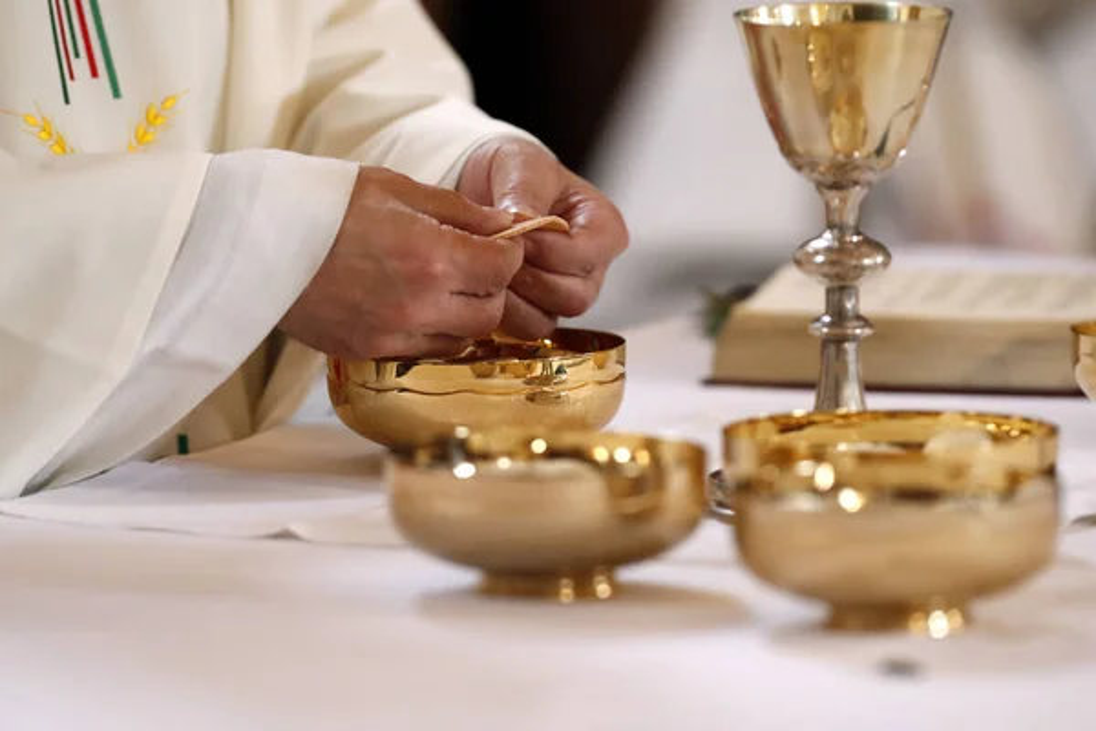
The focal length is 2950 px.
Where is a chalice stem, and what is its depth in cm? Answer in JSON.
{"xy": [841, 296], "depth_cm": 147.1}
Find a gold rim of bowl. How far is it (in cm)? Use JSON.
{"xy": [888, 470], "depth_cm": 115.3}
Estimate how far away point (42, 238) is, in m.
1.47
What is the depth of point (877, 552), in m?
1.10
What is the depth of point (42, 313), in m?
1.48
